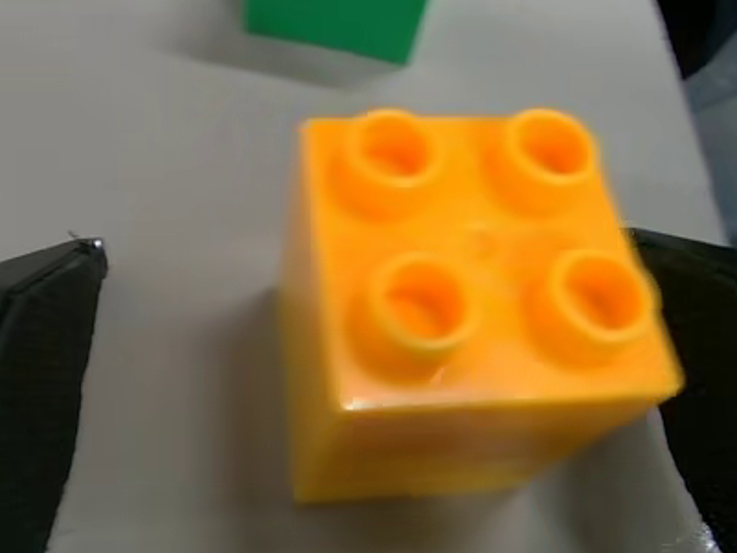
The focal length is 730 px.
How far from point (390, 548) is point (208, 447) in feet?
0.09

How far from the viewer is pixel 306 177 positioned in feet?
0.26

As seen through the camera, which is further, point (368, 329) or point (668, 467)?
point (668, 467)

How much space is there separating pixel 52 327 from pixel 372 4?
7.9cm

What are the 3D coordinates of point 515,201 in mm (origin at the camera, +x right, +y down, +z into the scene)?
(16, -8, 81)

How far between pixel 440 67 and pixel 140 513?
0.10 meters

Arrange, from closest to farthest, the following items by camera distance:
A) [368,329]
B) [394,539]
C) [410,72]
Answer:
[368,329], [394,539], [410,72]

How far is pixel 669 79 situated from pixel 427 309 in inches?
4.23

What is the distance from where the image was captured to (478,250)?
0.256 ft

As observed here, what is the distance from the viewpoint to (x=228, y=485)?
0.09 meters

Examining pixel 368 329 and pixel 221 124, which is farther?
pixel 221 124

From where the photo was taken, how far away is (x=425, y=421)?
72mm

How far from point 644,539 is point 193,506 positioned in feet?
0.20

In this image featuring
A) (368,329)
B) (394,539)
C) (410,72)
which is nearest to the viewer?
(368,329)

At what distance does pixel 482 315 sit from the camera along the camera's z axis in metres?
0.07

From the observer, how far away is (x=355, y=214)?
3.03 inches

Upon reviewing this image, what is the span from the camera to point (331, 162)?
0.260ft

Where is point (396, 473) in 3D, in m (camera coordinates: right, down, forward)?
(0.003, 0.022, 0.084)

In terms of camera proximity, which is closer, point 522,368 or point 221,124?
point 522,368

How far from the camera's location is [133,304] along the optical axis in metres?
0.10

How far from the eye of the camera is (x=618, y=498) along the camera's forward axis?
0.10m

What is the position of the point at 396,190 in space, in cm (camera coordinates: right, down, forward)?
(0.3, -0.9, 7.5)
